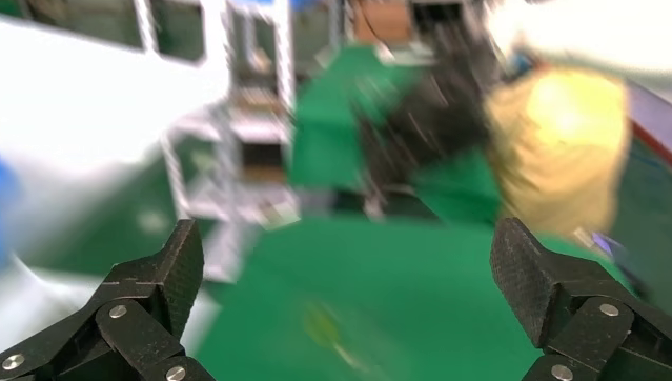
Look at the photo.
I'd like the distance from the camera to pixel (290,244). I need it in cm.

74.7 centimetres

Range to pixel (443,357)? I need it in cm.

55.6 centimetres

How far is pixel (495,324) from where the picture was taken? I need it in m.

0.600 metres

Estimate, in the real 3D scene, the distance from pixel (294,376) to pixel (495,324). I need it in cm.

26.9 centimetres

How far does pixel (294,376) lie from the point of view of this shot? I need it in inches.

20.9 inches

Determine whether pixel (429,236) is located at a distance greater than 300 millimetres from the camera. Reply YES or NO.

YES

